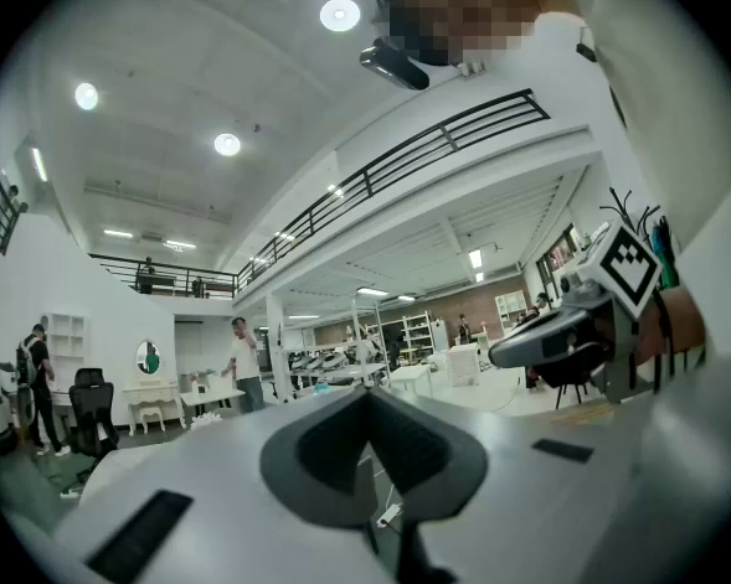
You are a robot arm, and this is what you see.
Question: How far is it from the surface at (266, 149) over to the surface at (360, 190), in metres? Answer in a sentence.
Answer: A straight line from the surface at (266, 149) to the surface at (360, 190) would be 3.31 meters long.

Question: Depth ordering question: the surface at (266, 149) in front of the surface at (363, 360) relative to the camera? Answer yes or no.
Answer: No.

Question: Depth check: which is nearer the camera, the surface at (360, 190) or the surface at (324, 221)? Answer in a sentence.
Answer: From the camera's viewpoint, the closer of the surface at (360, 190) and the surface at (324, 221) is the surface at (360, 190).

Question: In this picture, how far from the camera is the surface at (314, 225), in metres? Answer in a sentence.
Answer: In camera coordinates, the surface at (314, 225) has a depth of 3.25 meters.

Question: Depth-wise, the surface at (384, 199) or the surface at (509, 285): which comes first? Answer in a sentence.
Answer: Between the surface at (384, 199) and the surface at (509, 285), the one closer to the camera is the surface at (384, 199).

